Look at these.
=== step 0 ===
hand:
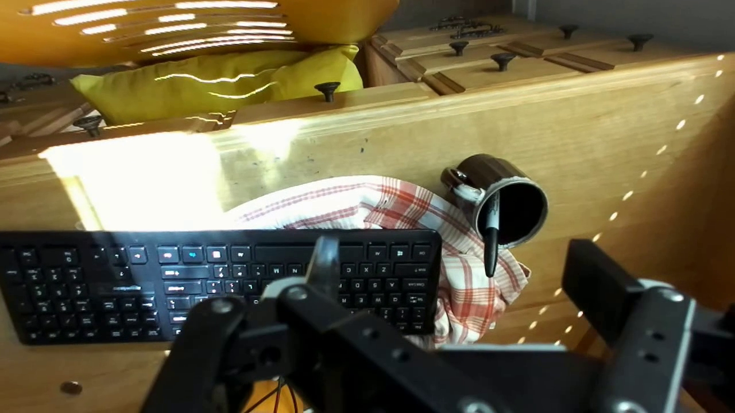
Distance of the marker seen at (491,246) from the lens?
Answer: About 39.1 cm
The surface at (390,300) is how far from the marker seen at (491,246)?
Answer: About 13.6 cm
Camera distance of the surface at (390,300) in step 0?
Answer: About 46.7 cm
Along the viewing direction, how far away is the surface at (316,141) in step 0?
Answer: About 42.3 cm
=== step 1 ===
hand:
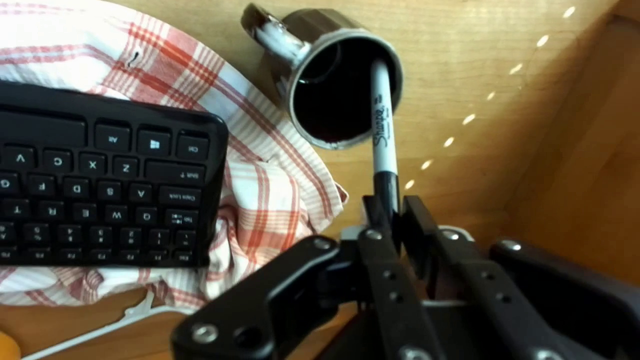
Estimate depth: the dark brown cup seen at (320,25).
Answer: About 20.9 cm
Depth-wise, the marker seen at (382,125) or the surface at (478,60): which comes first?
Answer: The marker seen at (382,125)
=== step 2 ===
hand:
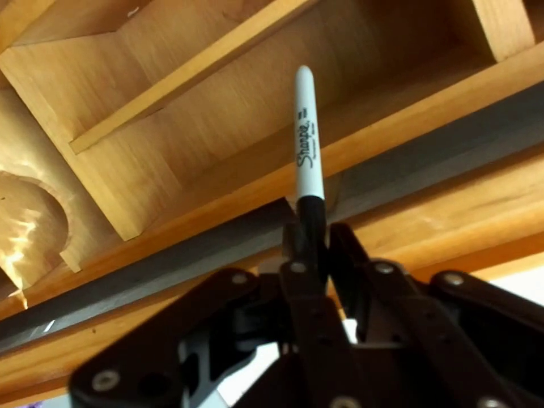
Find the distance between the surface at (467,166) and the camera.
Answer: About 23.6 cm
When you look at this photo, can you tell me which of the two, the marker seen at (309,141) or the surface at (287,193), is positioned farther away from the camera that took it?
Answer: The surface at (287,193)
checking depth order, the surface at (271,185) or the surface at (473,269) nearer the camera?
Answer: The surface at (473,269)
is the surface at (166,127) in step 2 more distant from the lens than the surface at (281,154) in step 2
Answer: Yes
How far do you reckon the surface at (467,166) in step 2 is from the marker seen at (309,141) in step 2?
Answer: About 9.9 cm
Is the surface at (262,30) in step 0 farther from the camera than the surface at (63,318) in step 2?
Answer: Yes
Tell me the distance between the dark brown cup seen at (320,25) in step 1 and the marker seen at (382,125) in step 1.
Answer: About 7.0 cm
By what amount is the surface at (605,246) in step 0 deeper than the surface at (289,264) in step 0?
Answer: About 10.9 cm
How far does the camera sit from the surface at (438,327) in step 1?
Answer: About 8.8 cm
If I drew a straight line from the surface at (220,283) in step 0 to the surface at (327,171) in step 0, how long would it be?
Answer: About 16.3 cm
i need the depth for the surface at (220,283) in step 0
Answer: About 44.2 cm
